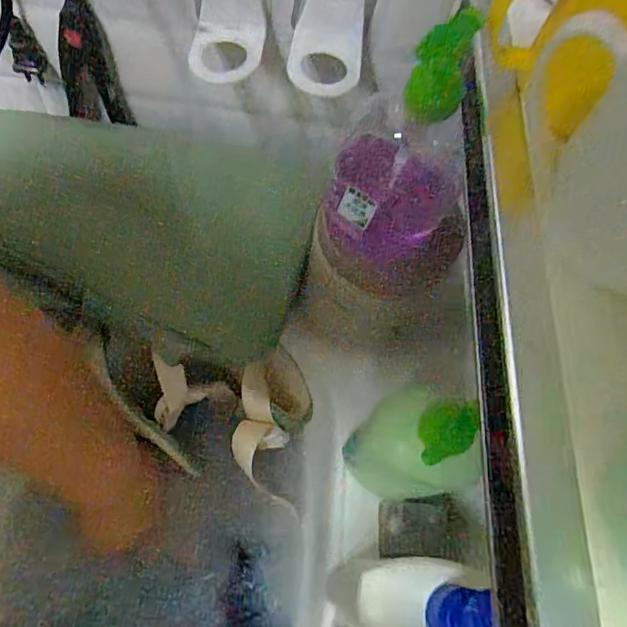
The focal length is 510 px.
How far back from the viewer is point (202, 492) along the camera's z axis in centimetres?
46.9

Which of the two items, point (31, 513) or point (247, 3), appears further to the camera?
point (31, 513)

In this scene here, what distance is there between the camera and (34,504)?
0.420 m

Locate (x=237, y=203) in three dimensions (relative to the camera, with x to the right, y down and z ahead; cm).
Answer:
(-6.6, -9.5, 42.7)

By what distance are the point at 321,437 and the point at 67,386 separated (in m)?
0.241

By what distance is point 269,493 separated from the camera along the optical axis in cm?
47.9

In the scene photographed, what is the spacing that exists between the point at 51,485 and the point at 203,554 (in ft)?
0.480

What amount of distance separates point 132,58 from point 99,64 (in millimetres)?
29

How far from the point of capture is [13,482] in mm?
413

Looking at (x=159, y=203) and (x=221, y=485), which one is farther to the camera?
(x=221, y=485)

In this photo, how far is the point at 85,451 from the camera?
0.439 meters

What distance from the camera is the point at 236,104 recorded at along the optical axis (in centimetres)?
44.9

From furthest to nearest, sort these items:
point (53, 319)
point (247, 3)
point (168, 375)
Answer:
point (168, 375), point (53, 319), point (247, 3)

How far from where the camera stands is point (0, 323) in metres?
0.389

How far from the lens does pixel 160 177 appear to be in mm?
415

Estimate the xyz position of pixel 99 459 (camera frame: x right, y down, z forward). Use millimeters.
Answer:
(-191, 129, 443)

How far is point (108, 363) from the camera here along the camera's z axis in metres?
0.430

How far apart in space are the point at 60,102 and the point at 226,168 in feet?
0.627

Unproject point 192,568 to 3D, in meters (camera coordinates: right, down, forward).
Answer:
(-0.109, 0.222, 0.457)

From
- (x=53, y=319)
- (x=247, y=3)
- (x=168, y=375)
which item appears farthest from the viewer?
(x=168, y=375)

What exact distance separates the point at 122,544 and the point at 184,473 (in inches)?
3.06

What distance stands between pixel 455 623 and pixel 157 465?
28.2cm
